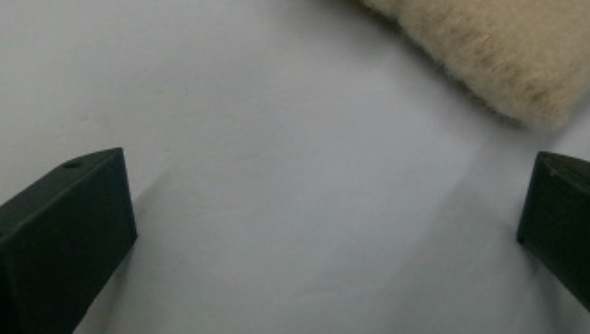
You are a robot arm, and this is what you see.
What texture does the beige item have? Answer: soft and fuzzy
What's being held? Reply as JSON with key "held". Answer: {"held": null}
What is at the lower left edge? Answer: a black gripper finger
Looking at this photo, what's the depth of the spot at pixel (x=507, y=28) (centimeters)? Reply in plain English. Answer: Somewhere near 10.7 cm.
